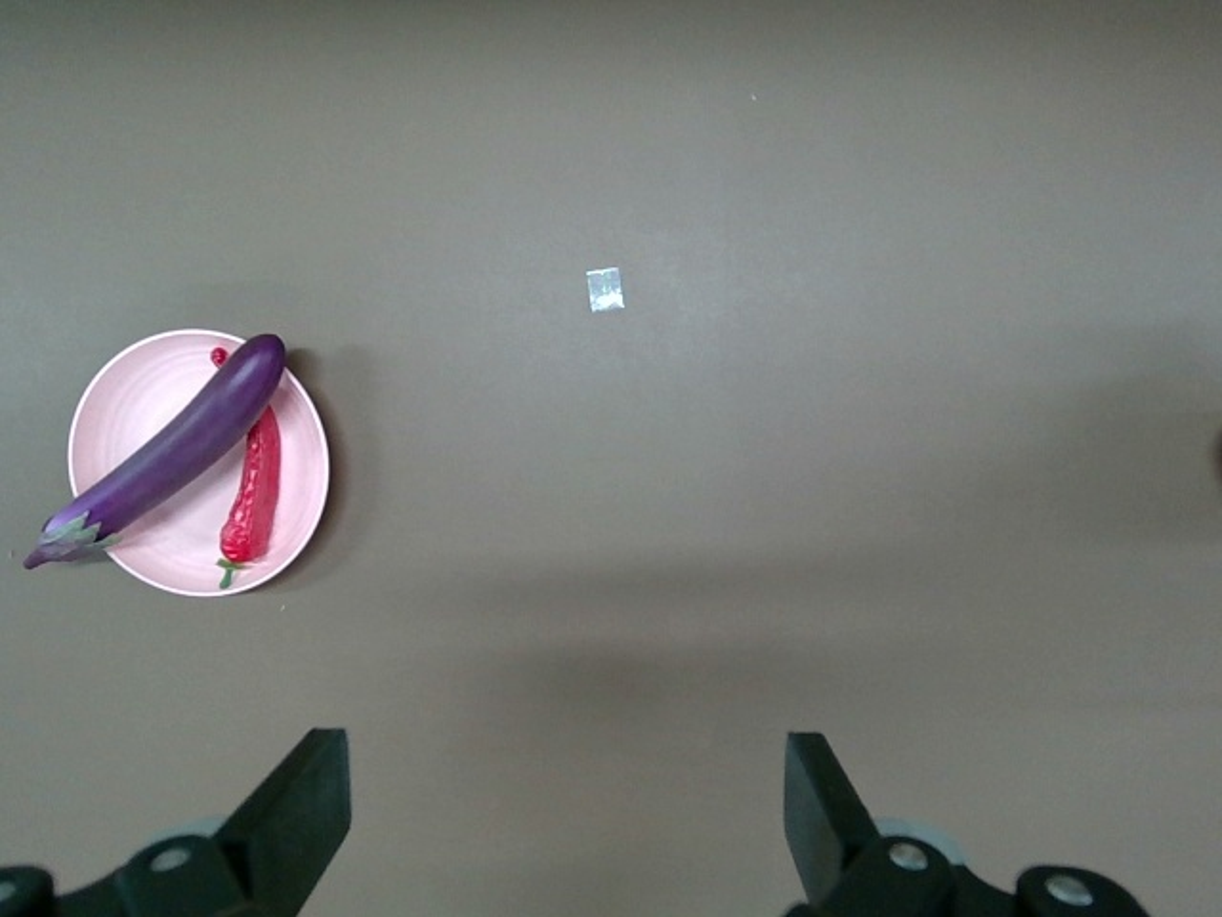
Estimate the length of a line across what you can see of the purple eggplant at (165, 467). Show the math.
Actual size: about 3.7 cm
Edges: (145, 444), (182, 486)
Size in the image = sqrt((182 - 145)^2 + (486 - 444)^2) = 56 px
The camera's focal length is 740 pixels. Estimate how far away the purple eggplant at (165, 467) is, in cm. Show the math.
Depth = focal length * actual size / size in the image = 740 * 3.7 / 56 = 48.9 cm
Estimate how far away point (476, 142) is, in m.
0.541
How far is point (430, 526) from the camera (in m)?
0.565
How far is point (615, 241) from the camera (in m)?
0.541
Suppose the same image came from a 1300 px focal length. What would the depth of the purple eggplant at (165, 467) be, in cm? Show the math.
Depth = focal length * actual size / size in the image = 1300 * 3.7 / 56 = 85.9 cm
